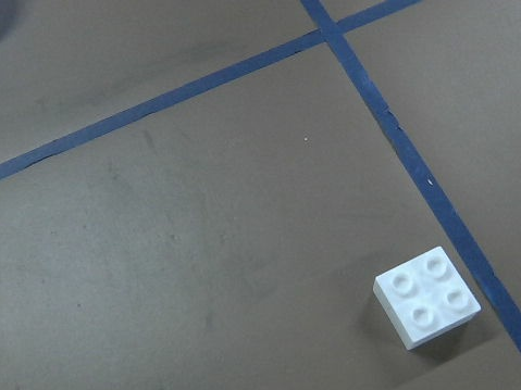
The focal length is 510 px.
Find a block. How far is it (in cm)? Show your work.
Location: (425, 298)
Endpoints: (408, 262), (444, 332)
Size in pixels = √((444 − 408)² + (332 − 262)²) = 79 px
Actual size ≈ 3.2 cm
Depth = focal length × actual size / size in pixels = 510 × 3.2 / 79 = 20.7 cm
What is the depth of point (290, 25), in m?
0.30
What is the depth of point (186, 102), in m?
0.29
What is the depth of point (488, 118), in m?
0.26
